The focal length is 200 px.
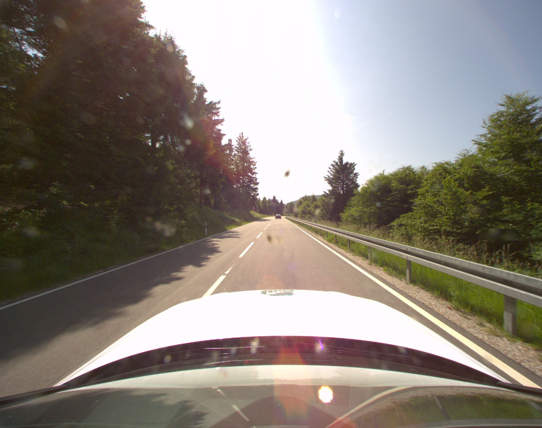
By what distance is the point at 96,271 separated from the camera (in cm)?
610

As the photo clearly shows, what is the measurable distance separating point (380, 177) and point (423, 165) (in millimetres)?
3600

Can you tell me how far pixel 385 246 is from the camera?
5489 mm

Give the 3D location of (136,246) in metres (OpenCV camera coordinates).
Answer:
(-5.72, 1.36, 8.40)

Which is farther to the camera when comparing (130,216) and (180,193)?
(180,193)

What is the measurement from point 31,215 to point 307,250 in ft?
35.4

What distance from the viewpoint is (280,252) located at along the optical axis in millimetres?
7885

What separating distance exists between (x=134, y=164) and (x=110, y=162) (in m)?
2.11

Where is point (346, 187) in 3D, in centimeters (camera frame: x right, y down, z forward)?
(1249, -431, 3531)

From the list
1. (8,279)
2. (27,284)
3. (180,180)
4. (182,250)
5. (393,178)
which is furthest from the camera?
(393,178)

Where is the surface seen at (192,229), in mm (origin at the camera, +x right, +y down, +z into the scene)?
(-5908, 1201, 14618)

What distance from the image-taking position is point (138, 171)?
10.9 meters

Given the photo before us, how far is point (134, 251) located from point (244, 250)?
15.0 ft

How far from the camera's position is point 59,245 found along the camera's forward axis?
7243 mm

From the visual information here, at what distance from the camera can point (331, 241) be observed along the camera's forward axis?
1069 cm

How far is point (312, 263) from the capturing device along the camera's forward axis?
607cm

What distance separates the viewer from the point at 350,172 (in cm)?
3349

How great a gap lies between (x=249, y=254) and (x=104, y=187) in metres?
7.47

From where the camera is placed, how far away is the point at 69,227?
25.8ft

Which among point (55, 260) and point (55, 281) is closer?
point (55, 281)

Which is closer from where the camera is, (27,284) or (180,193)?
(27,284)

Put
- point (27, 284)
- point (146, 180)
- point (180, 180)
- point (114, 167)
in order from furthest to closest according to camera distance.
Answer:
point (180, 180)
point (146, 180)
point (114, 167)
point (27, 284)

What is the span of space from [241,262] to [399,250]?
14.5 ft
